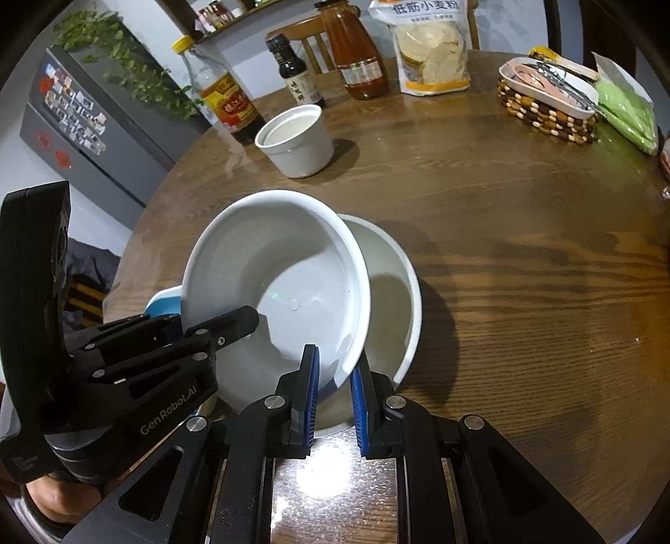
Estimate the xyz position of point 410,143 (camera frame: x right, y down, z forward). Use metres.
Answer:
(0.088, -0.161, 0.249)

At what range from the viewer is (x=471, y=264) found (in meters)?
0.175

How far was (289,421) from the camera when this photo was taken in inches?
2.96

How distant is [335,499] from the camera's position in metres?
0.138

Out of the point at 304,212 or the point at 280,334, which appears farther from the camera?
the point at 280,334

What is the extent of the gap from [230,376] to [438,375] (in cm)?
13.4

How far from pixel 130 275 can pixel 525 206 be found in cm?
60.0

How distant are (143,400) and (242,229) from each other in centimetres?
11.2

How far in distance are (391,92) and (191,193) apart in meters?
0.384

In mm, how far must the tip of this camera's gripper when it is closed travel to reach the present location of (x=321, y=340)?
23

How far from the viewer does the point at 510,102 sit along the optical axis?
0.686ft

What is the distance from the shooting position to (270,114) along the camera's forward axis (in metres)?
0.423

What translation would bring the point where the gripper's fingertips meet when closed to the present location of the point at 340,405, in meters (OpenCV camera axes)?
(0.003, 0.029, 0.003)

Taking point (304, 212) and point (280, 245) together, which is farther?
point (280, 245)

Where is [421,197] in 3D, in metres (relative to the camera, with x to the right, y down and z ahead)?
(0.080, -0.080, 0.215)

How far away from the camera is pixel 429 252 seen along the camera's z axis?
19.1cm

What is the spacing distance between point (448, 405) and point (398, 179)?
20.4 cm

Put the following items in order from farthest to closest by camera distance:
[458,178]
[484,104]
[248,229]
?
[484,104] → [458,178] → [248,229]

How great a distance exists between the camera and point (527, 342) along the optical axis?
0.449ft

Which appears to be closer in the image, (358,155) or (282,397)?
(282,397)

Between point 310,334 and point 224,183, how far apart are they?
12.72 inches

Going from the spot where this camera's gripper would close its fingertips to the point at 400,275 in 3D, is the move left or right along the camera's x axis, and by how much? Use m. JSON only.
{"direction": "right", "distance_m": 0.036}

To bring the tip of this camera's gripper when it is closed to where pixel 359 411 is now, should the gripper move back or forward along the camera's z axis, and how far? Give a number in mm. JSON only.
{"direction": "back", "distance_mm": 51}

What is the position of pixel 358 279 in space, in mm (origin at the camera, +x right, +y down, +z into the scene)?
(10, -3, 103)

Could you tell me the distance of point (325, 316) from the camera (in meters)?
0.153

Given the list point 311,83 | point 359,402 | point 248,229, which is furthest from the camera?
point 311,83

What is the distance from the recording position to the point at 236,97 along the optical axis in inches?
12.16
